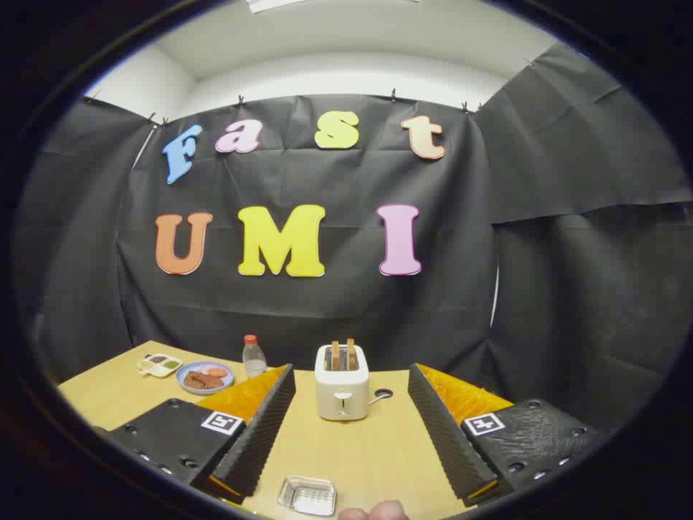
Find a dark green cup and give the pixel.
There isn't a dark green cup in this view.

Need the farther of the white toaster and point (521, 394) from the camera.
Point (521, 394).

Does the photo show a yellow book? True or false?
False.

